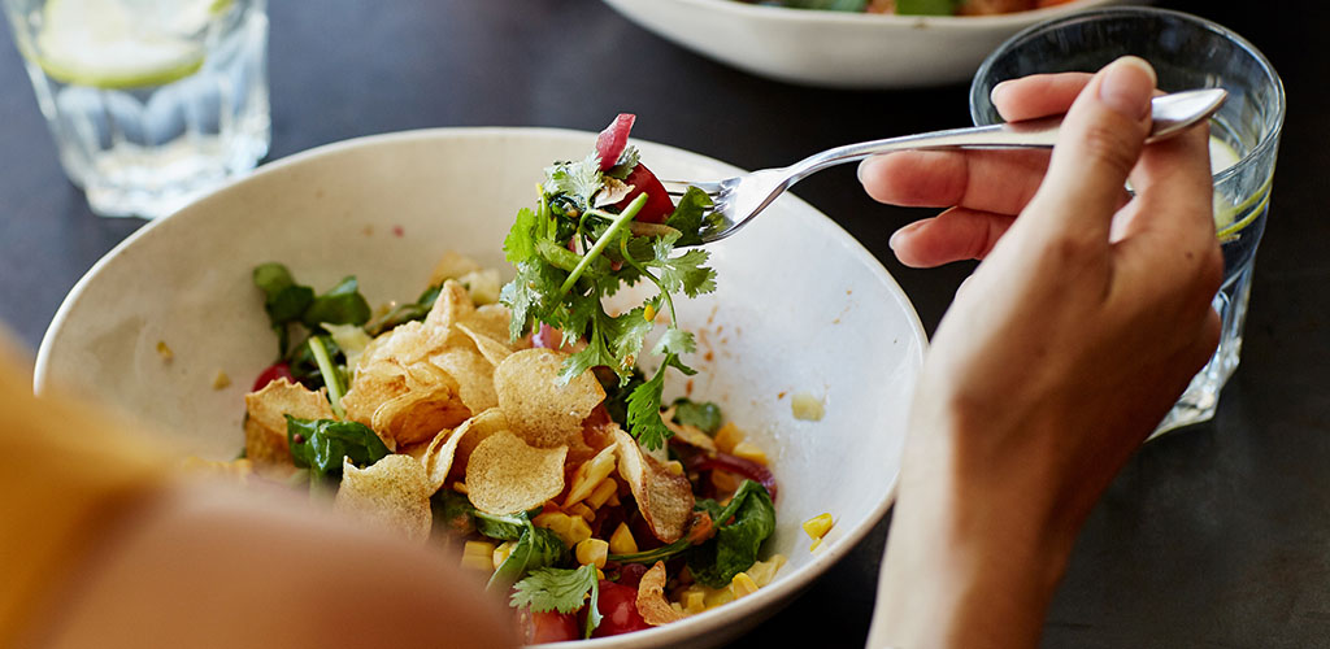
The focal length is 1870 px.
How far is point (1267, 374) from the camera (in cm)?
69.4
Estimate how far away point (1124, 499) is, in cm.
65.1
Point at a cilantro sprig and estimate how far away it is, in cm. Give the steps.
Location: (603, 265)
Edge pixels: (565, 164), (664, 443)
Size in pixels = sqrt((664 - 565)**2 + (443 - 164)**2) = 296 px
Actual size ~ 9.6 cm
Distance from the camera = focal length * actual size / size in pixels = 1870 * 9.6 / 296 = 60.6 cm
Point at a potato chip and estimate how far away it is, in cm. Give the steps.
Location: (655, 489)
Edge pixels: (616, 428), (682, 535)
Size in pixels = sqrt((682 - 616)**2 + (535 - 428)**2) = 126 px
Actual size ~ 4.1 cm
Distance from the camera = focal length * actual size / size in pixels = 1870 * 4.1 / 126 = 60.8 cm
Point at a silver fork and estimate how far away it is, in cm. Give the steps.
Location: (1000, 136)
Edge pixels: (669, 192), (1224, 96)
Size in pixels = sqrt((1224 - 669)**2 + (192 - 96)**2) = 563 px
Actual size ~ 17.1 cm
Distance from the camera = focal length * actual size / size in pixels = 1870 * 17.1 / 563 = 56.8 cm
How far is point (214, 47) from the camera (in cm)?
80.6
